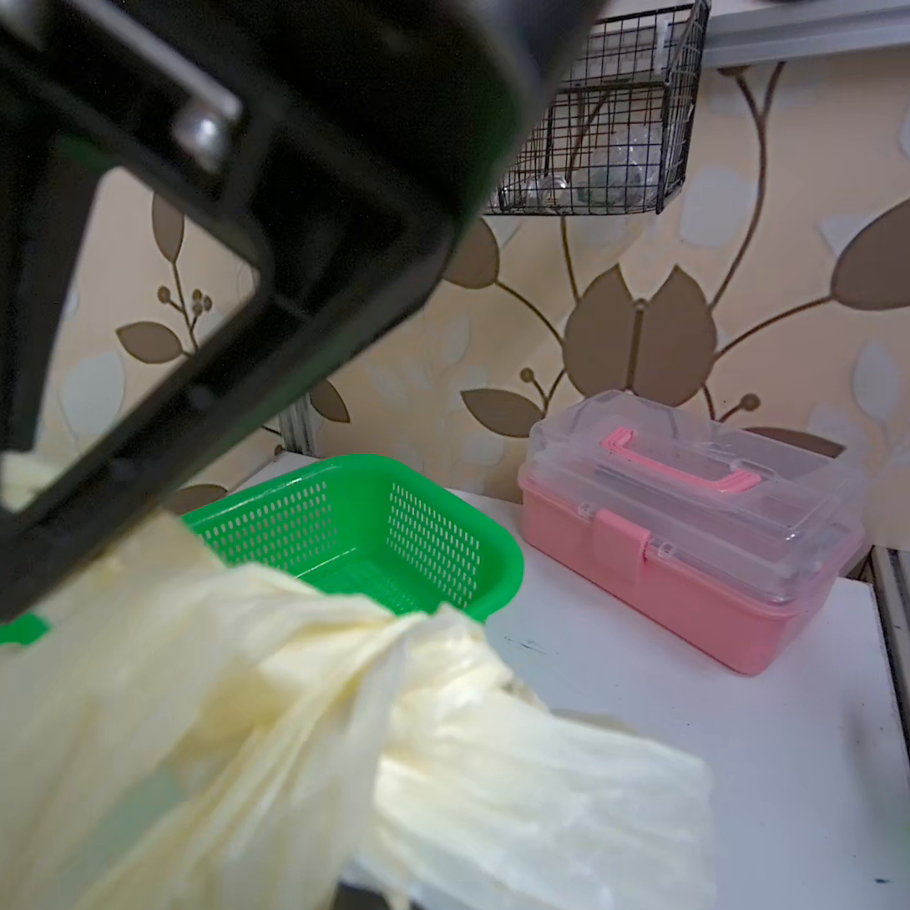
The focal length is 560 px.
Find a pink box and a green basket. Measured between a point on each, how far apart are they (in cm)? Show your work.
Pink box: at (705, 519), depth ~ 43.5 cm
Green basket: at (350, 523), depth ~ 59.3 cm
Offset across the image ~ 29.3 cm
Depth offset = 59.3 - 43.5 = 15.8 cm
Straight-line distance = sqrt(offset across the image**2 + depth offset**2) = sqrt(29.3**2 + 15.8**2) = 33.3 cm
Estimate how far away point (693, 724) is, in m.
0.414
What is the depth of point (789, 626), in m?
0.424
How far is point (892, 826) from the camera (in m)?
0.348
